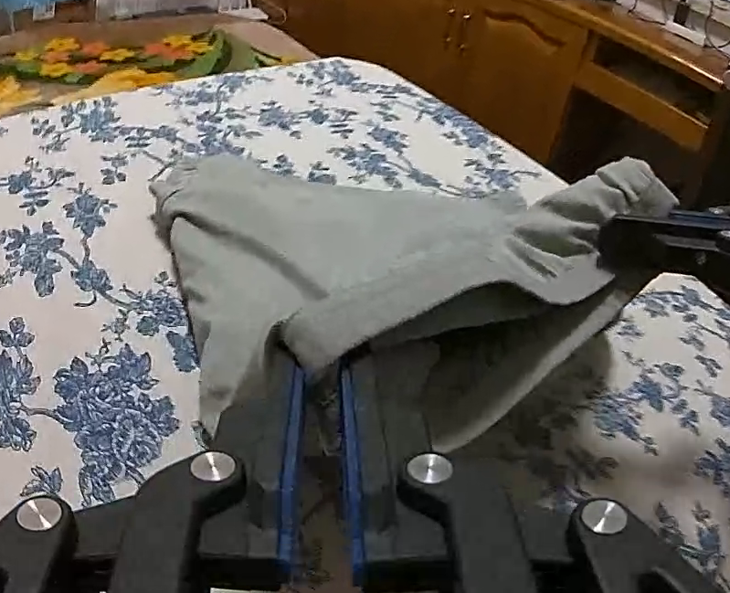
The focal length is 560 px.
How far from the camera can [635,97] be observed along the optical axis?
1145 mm

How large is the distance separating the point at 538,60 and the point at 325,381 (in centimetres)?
140.4

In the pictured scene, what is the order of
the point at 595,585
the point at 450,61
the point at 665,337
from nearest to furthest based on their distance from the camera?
the point at 595,585 < the point at 665,337 < the point at 450,61

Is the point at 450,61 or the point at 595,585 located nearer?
the point at 595,585

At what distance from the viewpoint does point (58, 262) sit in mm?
253

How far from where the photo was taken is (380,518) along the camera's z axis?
0.244ft

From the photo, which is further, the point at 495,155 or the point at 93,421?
the point at 495,155

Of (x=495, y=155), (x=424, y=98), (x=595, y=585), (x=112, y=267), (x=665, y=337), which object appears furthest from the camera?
(x=424, y=98)

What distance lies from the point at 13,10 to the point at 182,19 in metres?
0.667

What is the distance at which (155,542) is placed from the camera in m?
0.063

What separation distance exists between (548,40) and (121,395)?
53.29 inches

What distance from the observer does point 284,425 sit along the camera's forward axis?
9.1 centimetres

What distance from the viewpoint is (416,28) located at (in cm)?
153.9

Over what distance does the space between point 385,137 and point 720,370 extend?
0.935ft

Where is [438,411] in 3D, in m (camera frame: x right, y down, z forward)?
(0.019, 0.031, 0.148)

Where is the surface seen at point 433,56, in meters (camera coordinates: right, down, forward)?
(0.208, -0.691, 1.532)

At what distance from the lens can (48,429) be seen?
0.191 m

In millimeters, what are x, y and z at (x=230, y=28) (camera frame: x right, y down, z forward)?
(-342, -684, 1309)

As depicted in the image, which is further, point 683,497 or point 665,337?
point 665,337

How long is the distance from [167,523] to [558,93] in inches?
56.27

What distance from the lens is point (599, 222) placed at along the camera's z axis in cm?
16.7

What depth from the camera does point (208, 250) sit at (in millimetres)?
254

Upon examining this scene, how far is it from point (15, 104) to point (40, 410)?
957 mm
